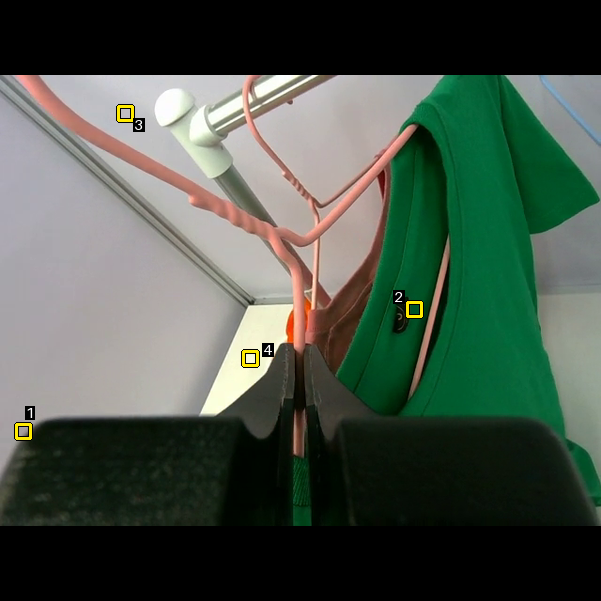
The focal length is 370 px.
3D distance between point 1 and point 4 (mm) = 488
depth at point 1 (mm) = 669
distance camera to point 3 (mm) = 637
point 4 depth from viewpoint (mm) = 965
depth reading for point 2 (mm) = 214
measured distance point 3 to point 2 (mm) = 660
